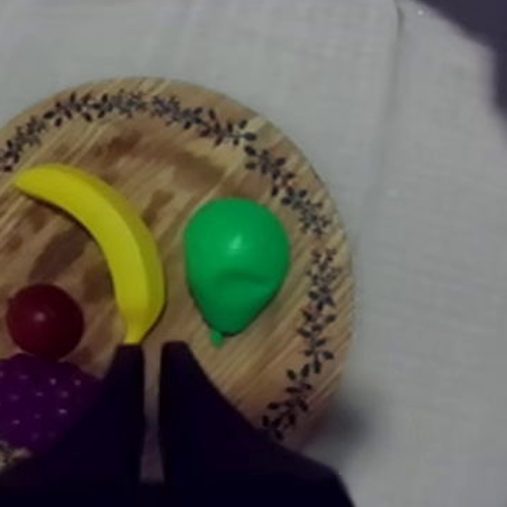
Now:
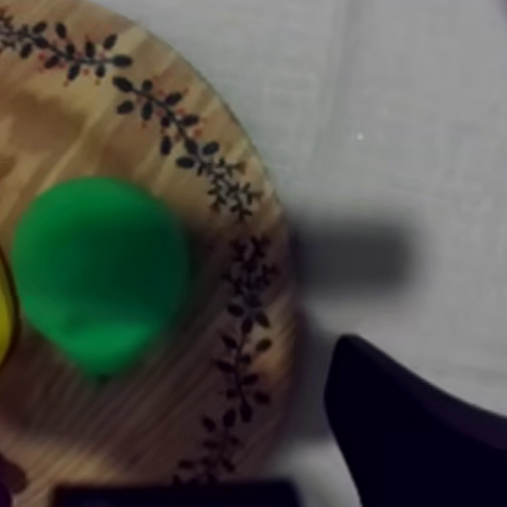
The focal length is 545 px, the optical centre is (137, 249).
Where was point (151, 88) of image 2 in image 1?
[267, 154]
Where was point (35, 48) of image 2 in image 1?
[194, 123]
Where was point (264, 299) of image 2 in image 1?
[331, 287]
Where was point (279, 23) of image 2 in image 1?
[345, 120]
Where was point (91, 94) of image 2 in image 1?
[229, 155]
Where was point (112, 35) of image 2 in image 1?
[244, 120]
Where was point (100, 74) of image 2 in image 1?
[235, 144]
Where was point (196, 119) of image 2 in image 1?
[294, 175]
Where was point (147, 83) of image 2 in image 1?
[265, 151]
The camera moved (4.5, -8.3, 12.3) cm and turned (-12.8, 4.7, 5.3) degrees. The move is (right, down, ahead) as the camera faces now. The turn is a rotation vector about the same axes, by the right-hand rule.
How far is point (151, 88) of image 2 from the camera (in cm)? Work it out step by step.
Same point in image 1: (267, 154)
Lens distortion: small
Corrected for the turn = (267, 154) rotated by (12.8, -4.7, -5.3) degrees = (212, 13)
Disparity in y = 13 − 88 = -75 px
Pixels from centre = 13 − 249 = -236 px
Depth = (focal length × move down − pixels from centre × move ahead) / disparity = (545 × (-8.3) − (-236) × 12.3) / (-75) = (-4523.5 − (-2902.8)) / (-75) = -1620.7 / (-75) = 21.6 cm
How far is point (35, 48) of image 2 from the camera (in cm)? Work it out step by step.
Same point in image 1: (194, 123)
Lens distortion: too large to triangulate
Depth by eye ≈ 23.4 cm
